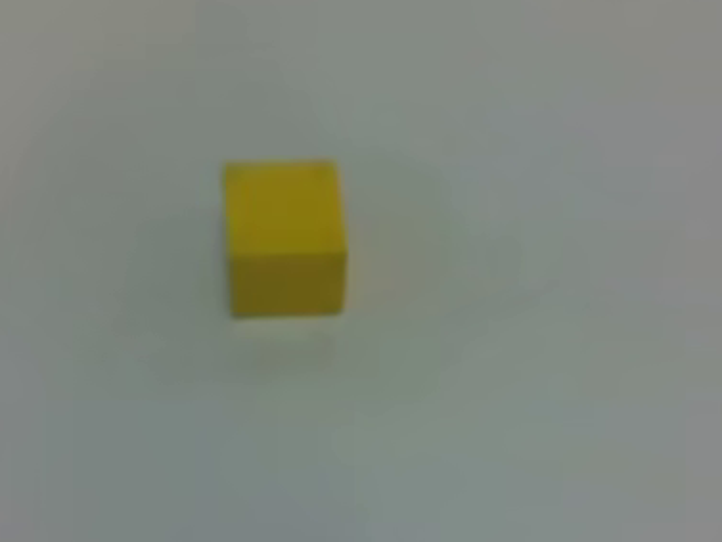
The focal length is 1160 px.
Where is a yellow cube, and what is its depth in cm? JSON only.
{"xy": [282, 205], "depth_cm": 37.5}
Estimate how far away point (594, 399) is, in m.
0.389
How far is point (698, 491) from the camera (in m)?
0.373
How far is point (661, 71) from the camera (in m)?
0.476
